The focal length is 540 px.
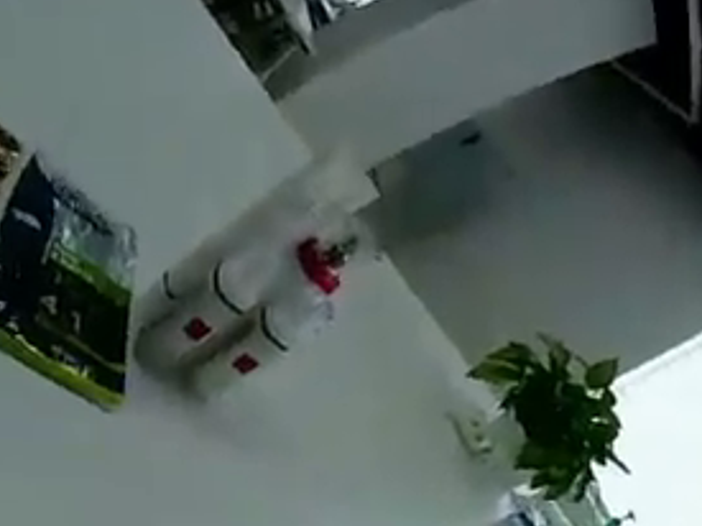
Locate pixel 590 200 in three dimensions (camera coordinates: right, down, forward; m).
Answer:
(1.406, -0.411, 3.008)

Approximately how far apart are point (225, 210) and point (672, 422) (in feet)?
7.893

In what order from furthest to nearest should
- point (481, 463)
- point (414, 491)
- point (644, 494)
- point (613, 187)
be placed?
1. point (613, 187)
2. point (644, 494)
3. point (481, 463)
4. point (414, 491)

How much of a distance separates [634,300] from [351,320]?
2.255m

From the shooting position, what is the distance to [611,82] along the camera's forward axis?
11.573ft

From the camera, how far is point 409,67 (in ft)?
8.805

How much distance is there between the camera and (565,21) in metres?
2.560

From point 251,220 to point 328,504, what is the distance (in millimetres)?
266

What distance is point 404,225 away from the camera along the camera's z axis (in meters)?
3.513

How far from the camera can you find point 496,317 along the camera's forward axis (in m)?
2.862

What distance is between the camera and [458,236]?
327.9cm

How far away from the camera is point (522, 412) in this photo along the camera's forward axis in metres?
1.087

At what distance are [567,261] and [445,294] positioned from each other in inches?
28.68

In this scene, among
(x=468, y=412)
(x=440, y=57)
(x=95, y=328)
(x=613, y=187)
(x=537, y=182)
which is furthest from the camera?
(x=537, y=182)

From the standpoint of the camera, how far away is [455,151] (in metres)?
3.687

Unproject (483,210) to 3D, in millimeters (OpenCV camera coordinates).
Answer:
(813, -333, 3304)

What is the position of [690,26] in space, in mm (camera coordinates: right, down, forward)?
(1715, -1437, 2389)

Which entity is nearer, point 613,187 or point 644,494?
point 644,494

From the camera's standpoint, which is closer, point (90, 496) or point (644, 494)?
point (90, 496)

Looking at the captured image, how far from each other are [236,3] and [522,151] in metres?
2.119

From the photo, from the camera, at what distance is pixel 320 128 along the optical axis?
284.9cm

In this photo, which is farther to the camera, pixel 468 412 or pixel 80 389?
pixel 468 412

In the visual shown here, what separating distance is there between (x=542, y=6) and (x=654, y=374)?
6.639 ft
